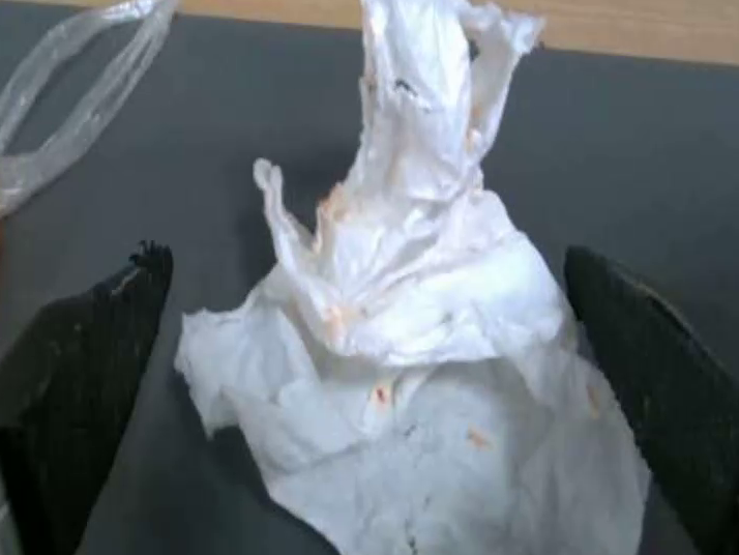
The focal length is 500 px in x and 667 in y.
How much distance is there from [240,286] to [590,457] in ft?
0.291

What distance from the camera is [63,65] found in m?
0.169

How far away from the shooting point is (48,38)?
0.171m

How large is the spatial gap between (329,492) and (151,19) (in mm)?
153

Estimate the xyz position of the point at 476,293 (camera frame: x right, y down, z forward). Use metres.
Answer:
(0.024, 0.003, 0.114)

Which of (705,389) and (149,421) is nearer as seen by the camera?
(705,389)

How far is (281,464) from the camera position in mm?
99

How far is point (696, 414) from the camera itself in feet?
0.289

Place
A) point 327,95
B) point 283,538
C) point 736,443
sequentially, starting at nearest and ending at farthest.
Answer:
point 736,443 < point 283,538 < point 327,95

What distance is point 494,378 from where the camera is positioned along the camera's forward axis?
114 millimetres

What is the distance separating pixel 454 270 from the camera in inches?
4.46

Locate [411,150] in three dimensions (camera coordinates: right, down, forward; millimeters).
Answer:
(8, -18, 96)

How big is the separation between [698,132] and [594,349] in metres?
0.110

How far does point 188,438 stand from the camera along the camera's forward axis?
11.1 cm

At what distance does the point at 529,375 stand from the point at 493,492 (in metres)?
0.021

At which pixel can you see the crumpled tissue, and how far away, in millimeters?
[418,390], 112 millimeters

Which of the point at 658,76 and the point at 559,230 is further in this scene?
the point at 658,76

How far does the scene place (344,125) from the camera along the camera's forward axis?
0.166m
